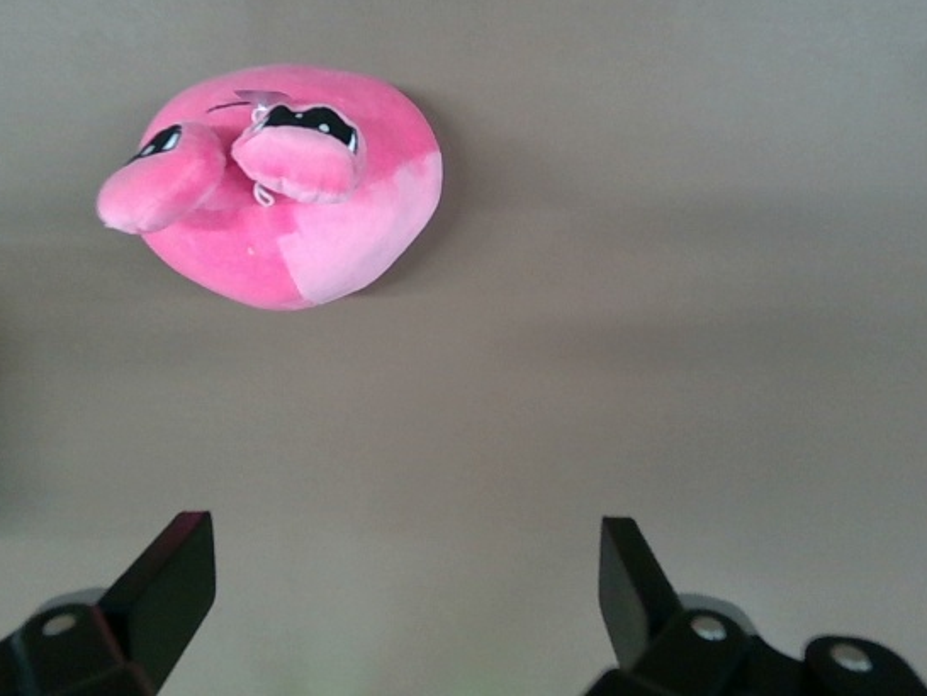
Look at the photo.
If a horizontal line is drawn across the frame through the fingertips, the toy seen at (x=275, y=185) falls above it.
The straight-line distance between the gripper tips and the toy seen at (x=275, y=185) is 174 mm.
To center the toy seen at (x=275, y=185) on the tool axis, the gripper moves 67 mm to the left and 91 mm up.
